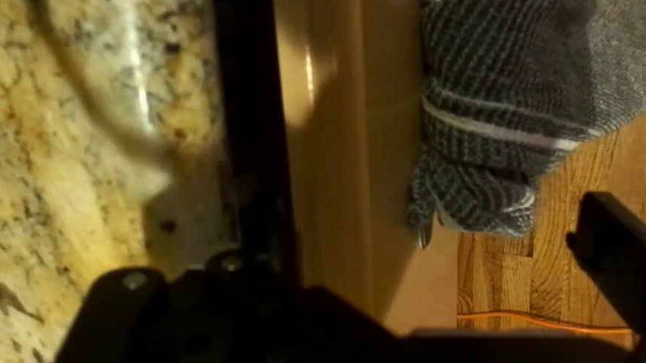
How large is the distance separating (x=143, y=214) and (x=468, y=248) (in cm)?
103.2

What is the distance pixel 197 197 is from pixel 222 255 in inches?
0.96

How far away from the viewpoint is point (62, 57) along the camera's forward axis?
0.13 meters

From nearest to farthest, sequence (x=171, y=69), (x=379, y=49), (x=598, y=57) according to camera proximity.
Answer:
(x=171, y=69) → (x=379, y=49) → (x=598, y=57)

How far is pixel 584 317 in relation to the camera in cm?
104.0

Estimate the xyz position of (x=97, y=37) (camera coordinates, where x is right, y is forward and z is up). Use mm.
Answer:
(-49, 120, 32)

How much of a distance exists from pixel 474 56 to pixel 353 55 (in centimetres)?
5.1

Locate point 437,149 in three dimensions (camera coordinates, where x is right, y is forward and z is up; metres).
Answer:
(0.043, 0.205, 0.012)

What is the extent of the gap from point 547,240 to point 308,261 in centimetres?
95.2

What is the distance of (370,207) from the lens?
0.596 feet

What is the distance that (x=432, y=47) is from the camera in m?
0.20

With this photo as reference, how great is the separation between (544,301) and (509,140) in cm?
97.7

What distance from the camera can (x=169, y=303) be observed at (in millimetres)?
111

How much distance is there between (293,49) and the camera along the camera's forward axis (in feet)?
0.51

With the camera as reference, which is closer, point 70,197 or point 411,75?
point 70,197

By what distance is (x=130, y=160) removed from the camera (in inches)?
5.14

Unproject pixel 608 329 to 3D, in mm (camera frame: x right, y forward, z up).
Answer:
(534, 1028, -278)

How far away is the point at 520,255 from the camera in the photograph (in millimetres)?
1057

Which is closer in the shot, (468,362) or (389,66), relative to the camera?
(468,362)

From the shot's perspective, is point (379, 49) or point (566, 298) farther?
point (566, 298)

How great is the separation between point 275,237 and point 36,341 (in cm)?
10.2

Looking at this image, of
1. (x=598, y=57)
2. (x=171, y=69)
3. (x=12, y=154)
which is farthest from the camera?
(x=598, y=57)

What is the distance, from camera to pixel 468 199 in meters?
0.20
